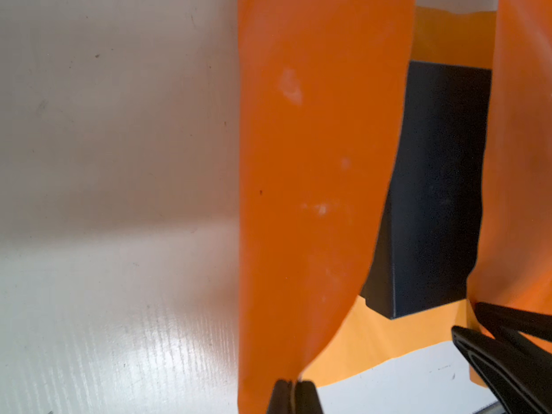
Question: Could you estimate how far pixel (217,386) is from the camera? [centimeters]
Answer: About 20.5 cm.

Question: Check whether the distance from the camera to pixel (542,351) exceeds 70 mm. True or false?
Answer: True.

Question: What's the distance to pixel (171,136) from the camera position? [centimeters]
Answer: About 19.4 cm.

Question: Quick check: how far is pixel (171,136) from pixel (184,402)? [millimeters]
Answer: About 165 mm.

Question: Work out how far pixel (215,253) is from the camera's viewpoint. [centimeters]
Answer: About 20.2 cm.

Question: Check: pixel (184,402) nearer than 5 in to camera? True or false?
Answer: False.

